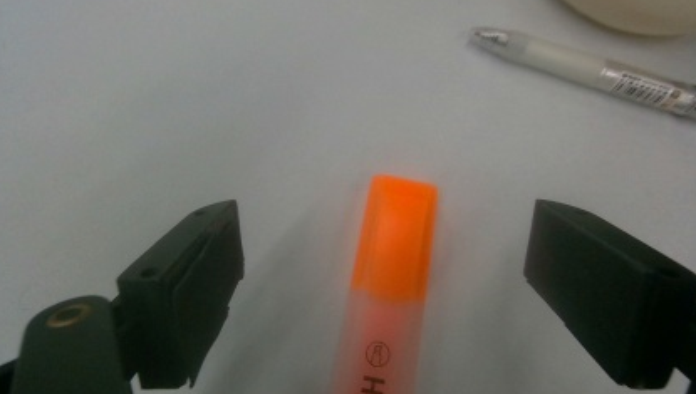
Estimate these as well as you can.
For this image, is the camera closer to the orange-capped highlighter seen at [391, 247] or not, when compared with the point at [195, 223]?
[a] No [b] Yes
a
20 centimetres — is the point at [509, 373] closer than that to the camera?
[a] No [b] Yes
b
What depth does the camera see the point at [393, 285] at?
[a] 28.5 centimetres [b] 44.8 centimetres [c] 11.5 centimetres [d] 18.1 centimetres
c
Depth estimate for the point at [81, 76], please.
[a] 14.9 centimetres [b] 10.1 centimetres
a
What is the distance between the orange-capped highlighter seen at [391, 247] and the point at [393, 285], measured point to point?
1.2 centimetres
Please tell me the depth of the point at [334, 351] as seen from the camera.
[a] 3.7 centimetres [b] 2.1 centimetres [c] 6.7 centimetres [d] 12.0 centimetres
d
